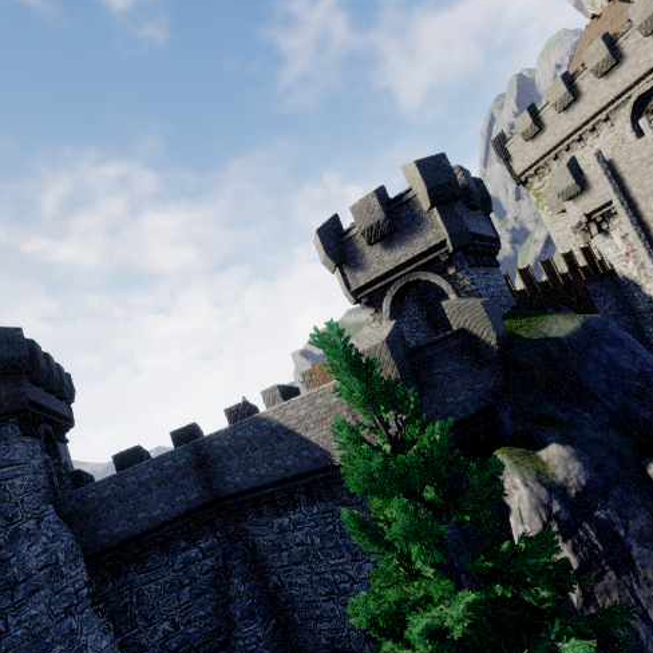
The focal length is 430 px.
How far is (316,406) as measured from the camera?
15047 millimetres

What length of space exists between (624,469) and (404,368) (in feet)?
20.7

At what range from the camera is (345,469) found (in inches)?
344

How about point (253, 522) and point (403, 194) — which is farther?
point (253, 522)

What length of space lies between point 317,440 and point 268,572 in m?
7.02

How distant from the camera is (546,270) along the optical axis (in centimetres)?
2410

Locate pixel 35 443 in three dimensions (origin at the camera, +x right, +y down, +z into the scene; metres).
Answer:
(-11.88, 4.77, 19.12)

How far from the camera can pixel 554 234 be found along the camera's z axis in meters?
30.5

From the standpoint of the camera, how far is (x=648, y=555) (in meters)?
9.72

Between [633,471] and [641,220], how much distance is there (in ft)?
55.4

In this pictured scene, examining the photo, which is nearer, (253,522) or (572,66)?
(253,522)

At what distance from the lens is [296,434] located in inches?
621

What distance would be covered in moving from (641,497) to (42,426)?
2311cm

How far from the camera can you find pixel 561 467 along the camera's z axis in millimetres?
11067

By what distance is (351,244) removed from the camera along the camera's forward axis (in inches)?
722

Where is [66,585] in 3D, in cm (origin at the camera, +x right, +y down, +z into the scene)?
(-881, 884, 1602)

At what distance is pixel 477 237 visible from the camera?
17.0 m

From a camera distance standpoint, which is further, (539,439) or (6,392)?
(6,392)

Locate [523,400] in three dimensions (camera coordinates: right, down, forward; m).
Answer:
(6.05, 2.24, 12.65)

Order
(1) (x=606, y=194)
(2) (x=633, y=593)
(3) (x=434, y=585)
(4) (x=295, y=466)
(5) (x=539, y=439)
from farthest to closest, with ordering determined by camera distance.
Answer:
(1) (x=606, y=194)
(4) (x=295, y=466)
(5) (x=539, y=439)
(2) (x=633, y=593)
(3) (x=434, y=585)

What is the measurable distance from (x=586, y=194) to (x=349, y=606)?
80.7 ft

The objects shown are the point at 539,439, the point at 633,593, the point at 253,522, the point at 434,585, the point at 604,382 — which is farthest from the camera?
the point at 253,522

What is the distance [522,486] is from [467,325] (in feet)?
15.9
